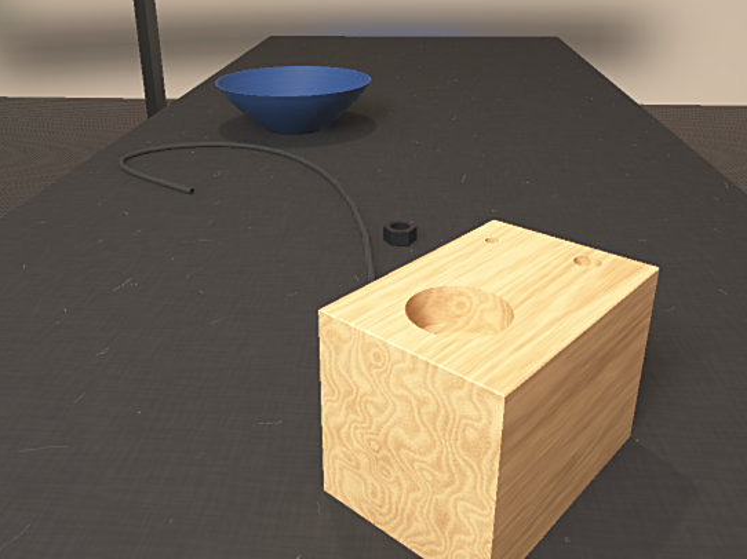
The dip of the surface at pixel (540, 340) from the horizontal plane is 0°.
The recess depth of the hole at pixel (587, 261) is 0.4 cm.
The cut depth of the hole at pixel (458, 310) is 1.5 cm.
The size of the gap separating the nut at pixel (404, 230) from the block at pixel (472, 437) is 14.3 cm.
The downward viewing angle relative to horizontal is 27°.
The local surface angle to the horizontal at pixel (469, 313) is 90°.
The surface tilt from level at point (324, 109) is 47°.
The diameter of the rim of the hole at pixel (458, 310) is 3.5 cm.
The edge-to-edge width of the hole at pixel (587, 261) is 1.0 cm.
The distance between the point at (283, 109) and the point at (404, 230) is 25.7 cm.
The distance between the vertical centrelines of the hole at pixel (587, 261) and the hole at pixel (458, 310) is 6.3 cm.
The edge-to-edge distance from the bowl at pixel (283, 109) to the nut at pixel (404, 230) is 22.4 cm.
